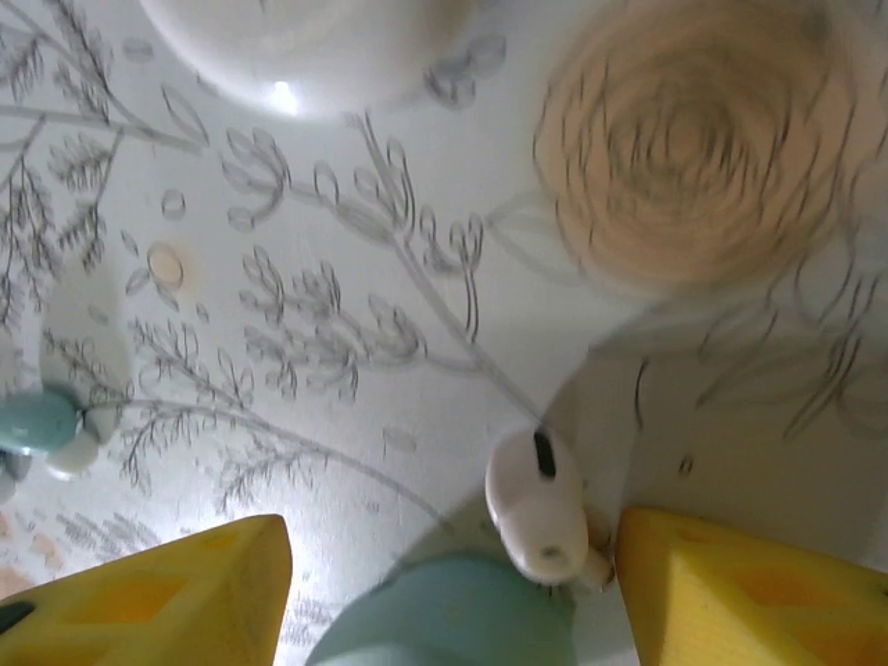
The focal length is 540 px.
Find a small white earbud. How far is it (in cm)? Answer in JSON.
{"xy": [532, 482], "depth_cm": 8.3}
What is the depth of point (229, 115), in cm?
9.1
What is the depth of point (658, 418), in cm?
8.3
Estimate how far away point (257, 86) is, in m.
0.067
